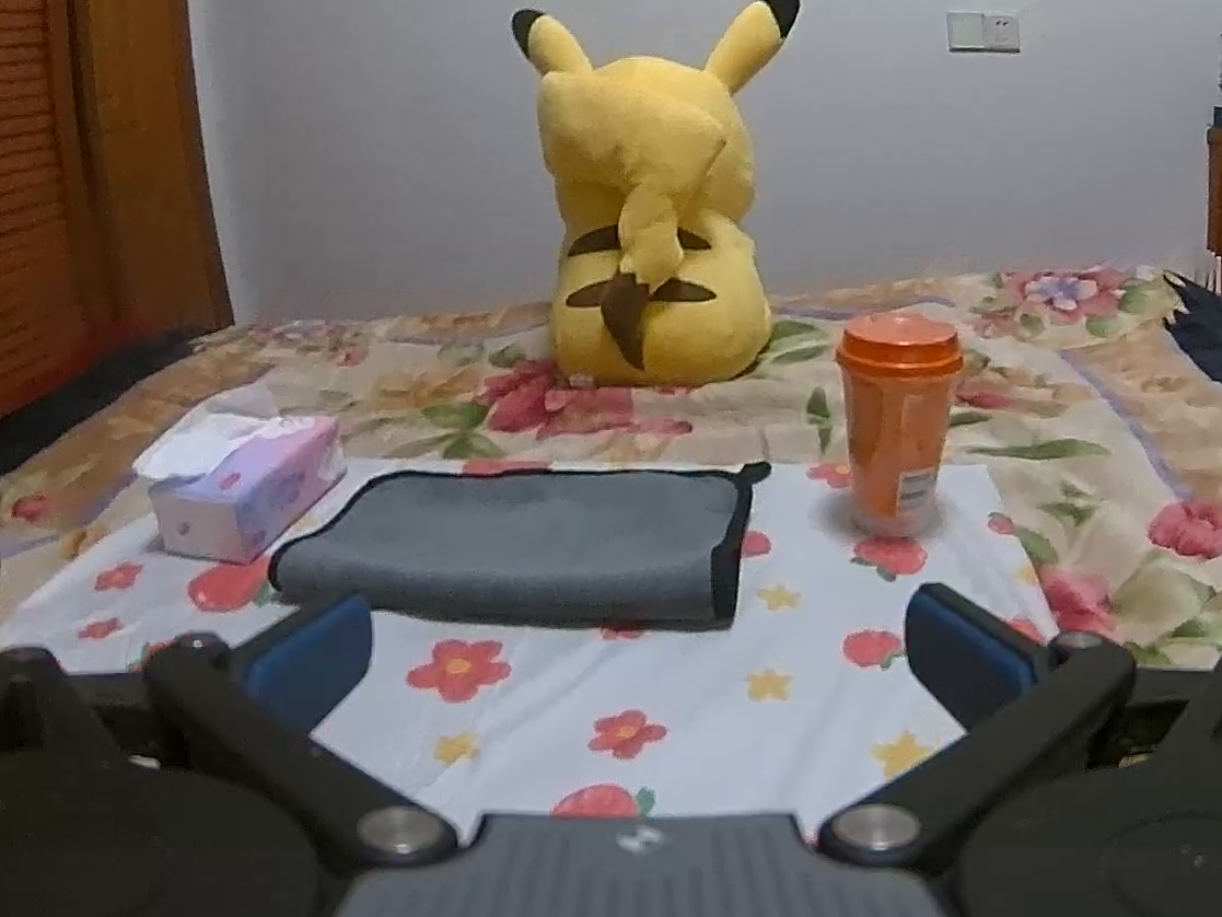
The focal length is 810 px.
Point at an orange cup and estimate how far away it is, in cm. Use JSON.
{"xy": [897, 358], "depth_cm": 46.6}
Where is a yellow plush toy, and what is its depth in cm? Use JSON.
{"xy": [648, 150], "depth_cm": 75.9}
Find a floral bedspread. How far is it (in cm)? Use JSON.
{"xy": [1171, 525], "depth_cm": 50.1}
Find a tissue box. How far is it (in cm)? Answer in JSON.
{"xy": [222, 515], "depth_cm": 51.5}
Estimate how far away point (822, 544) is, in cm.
51.0
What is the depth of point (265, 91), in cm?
181.6
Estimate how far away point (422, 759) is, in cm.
34.8
